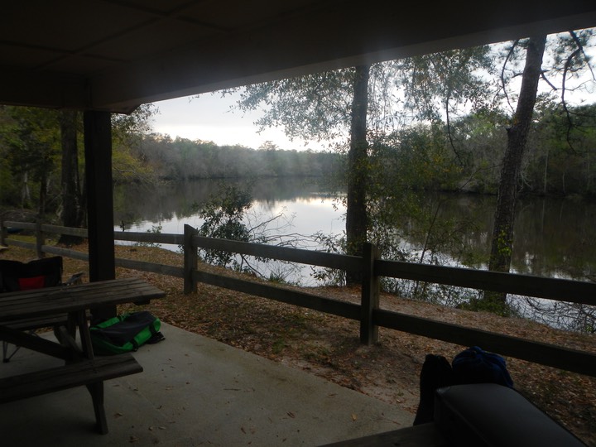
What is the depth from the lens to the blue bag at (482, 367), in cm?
156.8
